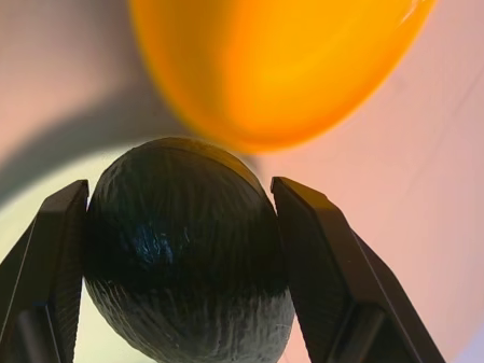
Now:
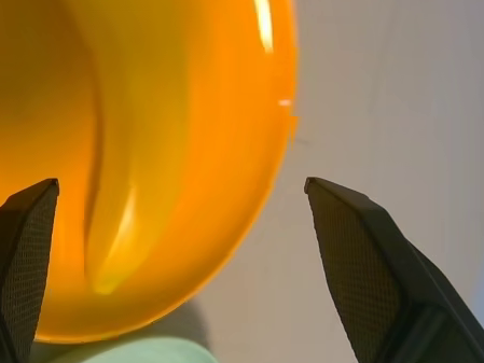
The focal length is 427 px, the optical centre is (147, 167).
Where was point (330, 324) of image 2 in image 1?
hidden
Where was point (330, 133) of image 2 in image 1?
[440, 83]
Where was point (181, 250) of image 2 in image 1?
[292, 109]
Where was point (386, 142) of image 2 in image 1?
[479, 123]
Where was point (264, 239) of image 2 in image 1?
[348, 149]
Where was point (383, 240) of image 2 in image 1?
on the gripper
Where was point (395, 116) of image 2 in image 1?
out of view
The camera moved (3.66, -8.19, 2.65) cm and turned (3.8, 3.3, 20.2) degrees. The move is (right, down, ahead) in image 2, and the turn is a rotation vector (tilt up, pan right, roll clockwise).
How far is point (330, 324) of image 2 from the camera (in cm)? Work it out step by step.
In image 1: hidden, so can't triangulate
Estimated depth ≈ 34.8 cm
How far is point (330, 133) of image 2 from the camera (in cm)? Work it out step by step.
In image 1: (440, 83)
Lens distortion: too large to triangulate
Estimated depth ≈ 29.0 cm
